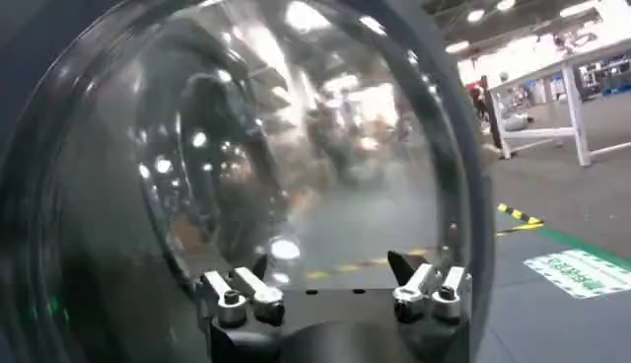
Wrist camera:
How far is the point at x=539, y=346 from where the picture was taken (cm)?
The distance from the camera to the point at x=539, y=346 is 53.1 cm.
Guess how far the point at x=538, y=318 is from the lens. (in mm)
Looking through the camera, the point at x=538, y=318 is about 597 mm away.
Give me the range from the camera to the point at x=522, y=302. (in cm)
The point at x=522, y=302 sits 65.6 cm from the camera.
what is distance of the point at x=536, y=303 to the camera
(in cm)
The camera sees the point at x=536, y=303 at a depth of 63.9 cm.
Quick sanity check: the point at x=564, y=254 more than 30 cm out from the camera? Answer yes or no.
Yes
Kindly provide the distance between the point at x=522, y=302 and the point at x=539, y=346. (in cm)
The estimated distance from the point at x=539, y=346 to the point at x=522, y=302 is 13.8 cm.
